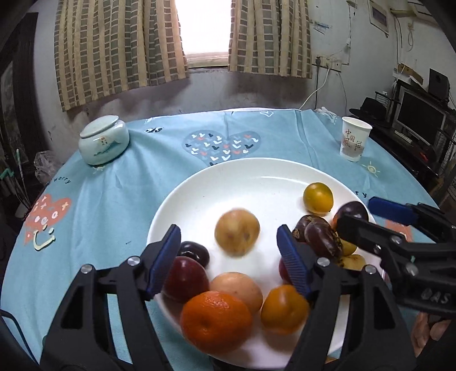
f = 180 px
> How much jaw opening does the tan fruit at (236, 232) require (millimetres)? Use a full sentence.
The tan fruit at (236, 232) is approximately 41mm in width.
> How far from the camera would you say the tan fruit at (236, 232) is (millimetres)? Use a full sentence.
The camera sees the tan fruit at (236, 232) at a depth of 147mm.
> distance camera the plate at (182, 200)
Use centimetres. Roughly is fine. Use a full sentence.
The plate at (182, 200) appears at a camera distance of 21cm.
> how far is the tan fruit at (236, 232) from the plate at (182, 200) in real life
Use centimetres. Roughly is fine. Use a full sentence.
The 3D distance between the plate at (182, 200) and the tan fruit at (236, 232) comes to 9cm.
